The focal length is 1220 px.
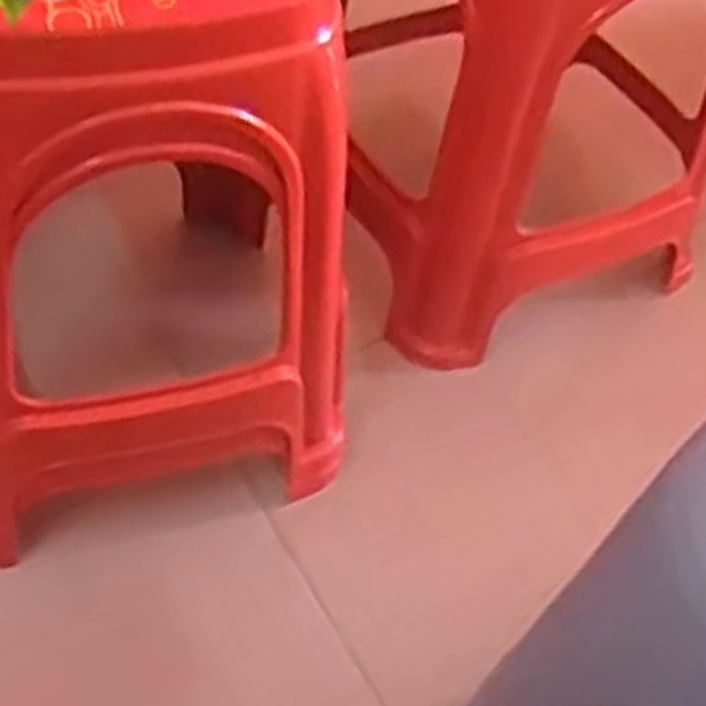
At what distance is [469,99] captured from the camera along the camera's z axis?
3.126 ft

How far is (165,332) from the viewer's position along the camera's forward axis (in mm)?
1074

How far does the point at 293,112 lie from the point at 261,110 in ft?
0.08

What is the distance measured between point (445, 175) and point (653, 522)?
51.3 cm

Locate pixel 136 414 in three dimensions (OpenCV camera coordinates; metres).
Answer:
(-0.150, 0.042, 0.839)

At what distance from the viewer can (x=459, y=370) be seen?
3.677ft

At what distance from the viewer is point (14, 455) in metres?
0.82

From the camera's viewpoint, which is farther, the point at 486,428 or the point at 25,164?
the point at 486,428

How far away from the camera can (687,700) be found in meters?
0.52

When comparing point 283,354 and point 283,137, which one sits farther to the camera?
point 283,354

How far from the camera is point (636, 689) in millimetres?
535

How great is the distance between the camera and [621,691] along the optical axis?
21.38 inches

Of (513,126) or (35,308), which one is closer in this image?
(513,126)

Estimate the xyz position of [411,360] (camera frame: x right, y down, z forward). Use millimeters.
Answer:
(52, 7, 1106)

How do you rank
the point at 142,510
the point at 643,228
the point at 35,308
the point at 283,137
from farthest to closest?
the point at 35,308 → the point at 643,228 → the point at 142,510 → the point at 283,137

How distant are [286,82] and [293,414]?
0.889ft

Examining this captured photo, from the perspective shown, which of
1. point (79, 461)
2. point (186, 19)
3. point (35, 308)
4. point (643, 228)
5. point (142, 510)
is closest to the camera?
point (186, 19)

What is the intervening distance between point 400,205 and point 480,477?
24.2 centimetres

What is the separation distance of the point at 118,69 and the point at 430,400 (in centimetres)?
52.1

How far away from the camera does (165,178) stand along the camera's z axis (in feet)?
3.75

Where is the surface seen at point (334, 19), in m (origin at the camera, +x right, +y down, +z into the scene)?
(-0.011, -0.205, 0.739)

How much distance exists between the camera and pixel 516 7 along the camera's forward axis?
35.13 inches
